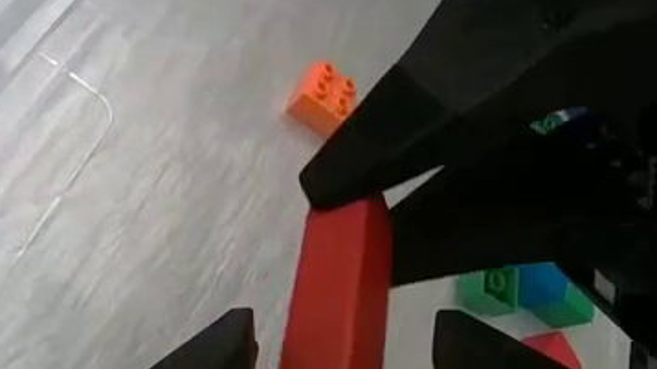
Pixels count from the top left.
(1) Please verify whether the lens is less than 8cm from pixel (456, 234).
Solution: no
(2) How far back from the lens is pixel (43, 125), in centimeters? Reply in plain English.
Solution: In this image, the depth of pixel (43, 125) is roughly 26.9cm.
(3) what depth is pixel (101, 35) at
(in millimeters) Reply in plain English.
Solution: The z-distance from the camera to pixel (101, 35) is 307mm.
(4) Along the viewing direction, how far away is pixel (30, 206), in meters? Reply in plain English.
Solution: In camera coordinates, pixel (30, 206) has a depth of 0.251m.
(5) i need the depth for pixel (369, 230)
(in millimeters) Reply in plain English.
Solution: In this image, the depth of pixel (369, 230) is roughly 130mm.
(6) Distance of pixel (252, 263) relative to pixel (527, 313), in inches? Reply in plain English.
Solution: The segment joining pixel (527, 313) and pixel (252, 263) has a length of 8.6in.
